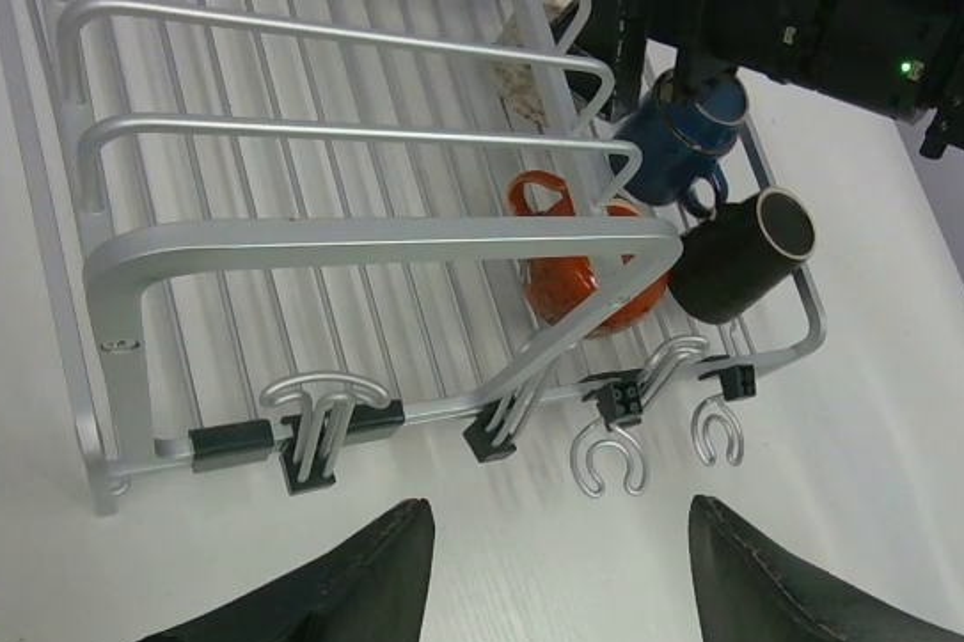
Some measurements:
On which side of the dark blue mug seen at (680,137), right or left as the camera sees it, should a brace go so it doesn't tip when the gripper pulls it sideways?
left
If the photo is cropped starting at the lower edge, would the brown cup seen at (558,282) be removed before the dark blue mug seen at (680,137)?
yes
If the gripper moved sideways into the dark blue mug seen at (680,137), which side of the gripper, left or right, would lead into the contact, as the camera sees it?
right
